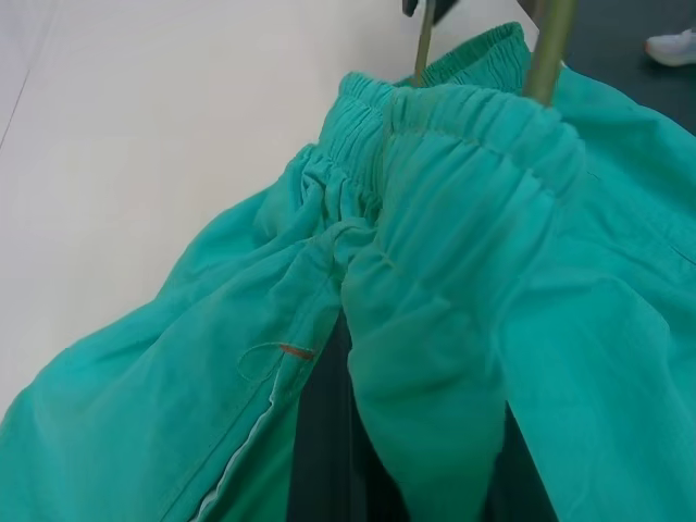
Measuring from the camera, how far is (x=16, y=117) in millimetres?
289

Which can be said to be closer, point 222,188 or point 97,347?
point 97,347

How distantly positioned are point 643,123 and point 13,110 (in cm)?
36.9

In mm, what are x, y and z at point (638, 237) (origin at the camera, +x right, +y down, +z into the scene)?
(87, -8, 126)

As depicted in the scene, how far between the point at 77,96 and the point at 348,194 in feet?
0.92

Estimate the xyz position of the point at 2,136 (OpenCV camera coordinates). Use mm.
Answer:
(-229, -84, 280)

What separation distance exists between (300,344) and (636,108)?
0.13m

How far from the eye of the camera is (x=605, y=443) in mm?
94

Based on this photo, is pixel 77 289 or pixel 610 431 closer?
pixel 610 431

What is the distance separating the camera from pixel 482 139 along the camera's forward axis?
0.07 m

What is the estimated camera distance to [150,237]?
230mm

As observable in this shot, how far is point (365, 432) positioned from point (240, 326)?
43 millimetres

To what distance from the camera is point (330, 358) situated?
6.9cm

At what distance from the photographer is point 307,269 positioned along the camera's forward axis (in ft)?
0.32

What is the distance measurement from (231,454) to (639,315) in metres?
0.10

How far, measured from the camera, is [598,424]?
95mm

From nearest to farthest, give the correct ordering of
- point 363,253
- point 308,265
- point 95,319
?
point 363,253 → point 308,265 → point 95,319

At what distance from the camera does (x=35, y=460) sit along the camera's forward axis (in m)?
0.12

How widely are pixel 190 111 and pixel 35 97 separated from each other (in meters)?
0.12

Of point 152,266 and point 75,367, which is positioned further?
point 152,266

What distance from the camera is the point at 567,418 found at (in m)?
0.10

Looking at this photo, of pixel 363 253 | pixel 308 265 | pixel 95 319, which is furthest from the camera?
pixel 95 319

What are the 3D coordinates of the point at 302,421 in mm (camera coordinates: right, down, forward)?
(-7, 23, 62)
